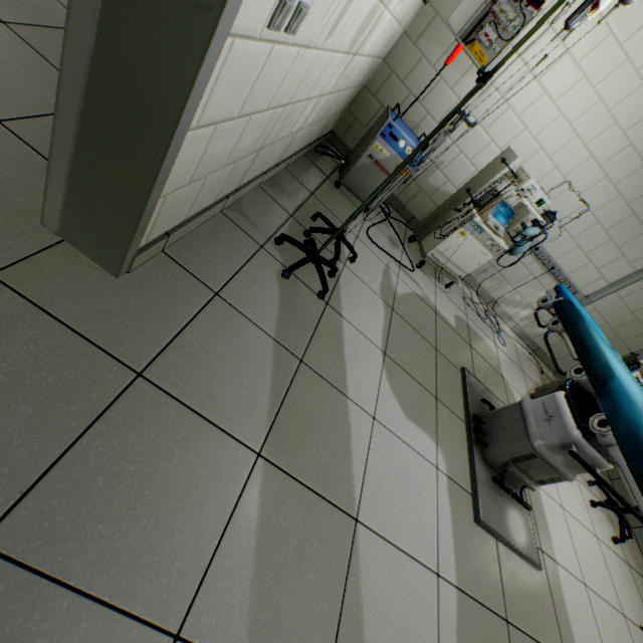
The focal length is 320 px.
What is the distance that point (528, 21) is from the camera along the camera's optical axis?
2543 millimetres

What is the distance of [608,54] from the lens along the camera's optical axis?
2584 millimetres

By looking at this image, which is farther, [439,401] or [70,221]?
[439,401]

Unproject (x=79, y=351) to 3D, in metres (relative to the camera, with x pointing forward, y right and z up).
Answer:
(0.99, -0.74, -0.09)

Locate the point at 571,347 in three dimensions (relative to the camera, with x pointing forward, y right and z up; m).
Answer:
(1.88, 1.46, -0.15)

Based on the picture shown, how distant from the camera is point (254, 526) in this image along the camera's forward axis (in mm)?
1047

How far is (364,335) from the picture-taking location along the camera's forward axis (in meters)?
2.02

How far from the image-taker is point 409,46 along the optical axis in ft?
9.41

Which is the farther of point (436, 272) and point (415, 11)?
point (436, 272)

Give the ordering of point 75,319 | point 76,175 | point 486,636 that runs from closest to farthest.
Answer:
point 76,175 < point 75,319 < point 486,636

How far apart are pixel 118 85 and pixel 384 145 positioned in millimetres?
2222

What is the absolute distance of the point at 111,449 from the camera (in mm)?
914

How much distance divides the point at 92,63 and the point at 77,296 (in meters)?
0.67

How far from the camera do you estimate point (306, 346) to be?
1.64m

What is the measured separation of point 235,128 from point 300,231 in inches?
41.1

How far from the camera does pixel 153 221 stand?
1.12 m

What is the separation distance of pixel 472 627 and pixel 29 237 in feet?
7.56

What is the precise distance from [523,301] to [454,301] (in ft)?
4.12

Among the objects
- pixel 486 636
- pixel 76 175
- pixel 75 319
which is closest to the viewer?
pixel 76 175

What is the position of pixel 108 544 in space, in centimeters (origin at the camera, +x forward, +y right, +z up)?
(81, -54, -56)

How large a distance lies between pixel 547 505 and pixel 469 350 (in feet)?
4.23

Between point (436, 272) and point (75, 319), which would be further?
point (436, 272)

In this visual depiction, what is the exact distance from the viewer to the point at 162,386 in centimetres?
109
